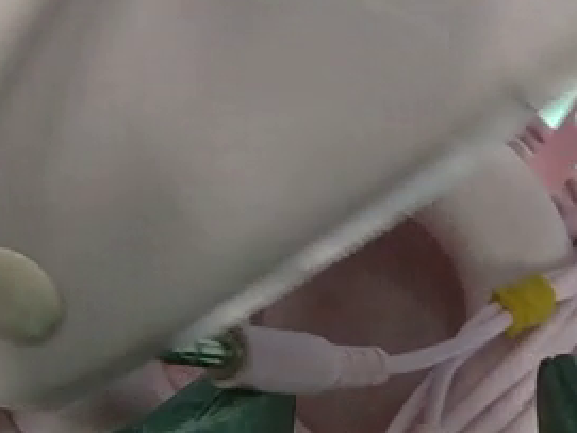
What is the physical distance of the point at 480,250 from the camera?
17.0cm

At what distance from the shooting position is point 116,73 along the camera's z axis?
87 millimetres

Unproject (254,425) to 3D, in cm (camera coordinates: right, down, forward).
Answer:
(-0.4, 2.8, 12.5)

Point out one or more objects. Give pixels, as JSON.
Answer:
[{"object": "small yellow band", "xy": [522, 301]}]

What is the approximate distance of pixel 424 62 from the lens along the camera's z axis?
0.08 m

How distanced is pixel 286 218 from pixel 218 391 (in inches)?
1.69

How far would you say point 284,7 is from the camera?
0.258ft

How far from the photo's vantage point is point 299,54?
8.0 centimetres

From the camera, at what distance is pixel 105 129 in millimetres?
91

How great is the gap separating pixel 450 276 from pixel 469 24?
10.6cm

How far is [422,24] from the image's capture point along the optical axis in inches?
2.98

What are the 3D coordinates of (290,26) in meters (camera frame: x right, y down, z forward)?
(0.000, -0.016, 0.079)

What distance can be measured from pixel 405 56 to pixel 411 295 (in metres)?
0.11

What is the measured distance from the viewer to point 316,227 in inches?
3.39
